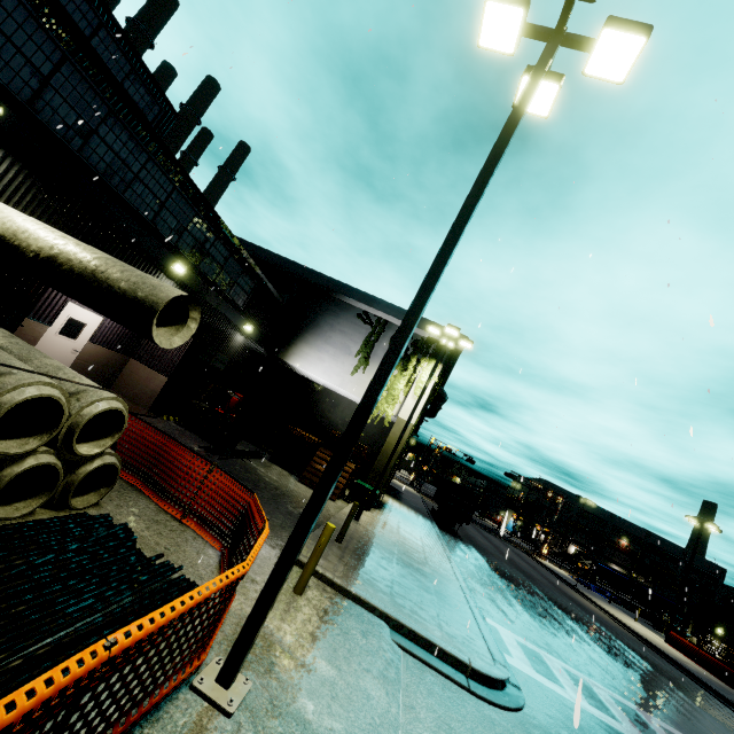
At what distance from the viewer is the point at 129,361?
15.4 m

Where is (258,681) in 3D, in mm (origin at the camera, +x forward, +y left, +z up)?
(4324, 1277, -3709)

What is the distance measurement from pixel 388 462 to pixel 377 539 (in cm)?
488

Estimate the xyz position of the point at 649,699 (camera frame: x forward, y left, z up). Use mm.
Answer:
(12406, -9557, -11224)

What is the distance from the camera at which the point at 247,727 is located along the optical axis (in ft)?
12.1

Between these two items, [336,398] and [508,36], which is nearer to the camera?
[508,36]

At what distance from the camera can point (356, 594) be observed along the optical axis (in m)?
7.71

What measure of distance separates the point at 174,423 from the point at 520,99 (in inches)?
621

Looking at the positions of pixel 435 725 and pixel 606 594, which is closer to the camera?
pixel 435 725

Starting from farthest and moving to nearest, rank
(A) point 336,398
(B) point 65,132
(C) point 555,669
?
(A) point 336,398, (C) point 555,669, (B) point 65,132

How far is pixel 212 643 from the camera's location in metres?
4.53

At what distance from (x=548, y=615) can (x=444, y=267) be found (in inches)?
769

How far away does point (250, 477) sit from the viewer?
522 inches

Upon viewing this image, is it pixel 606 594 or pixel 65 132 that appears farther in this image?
pixel 606 594

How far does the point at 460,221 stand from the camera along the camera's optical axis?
4992mm

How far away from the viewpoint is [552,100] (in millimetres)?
6496

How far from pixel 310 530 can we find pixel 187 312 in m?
4.87

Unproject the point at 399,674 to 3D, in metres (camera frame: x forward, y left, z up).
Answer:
(6.18, -0.55, -5.18)

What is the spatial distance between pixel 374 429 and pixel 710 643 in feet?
122

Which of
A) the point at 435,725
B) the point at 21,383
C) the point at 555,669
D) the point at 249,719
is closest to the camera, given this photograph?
the point at 249,719

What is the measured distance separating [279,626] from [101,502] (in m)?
3.74

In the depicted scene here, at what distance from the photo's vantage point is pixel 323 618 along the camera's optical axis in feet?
21.1

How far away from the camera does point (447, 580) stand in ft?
41.8
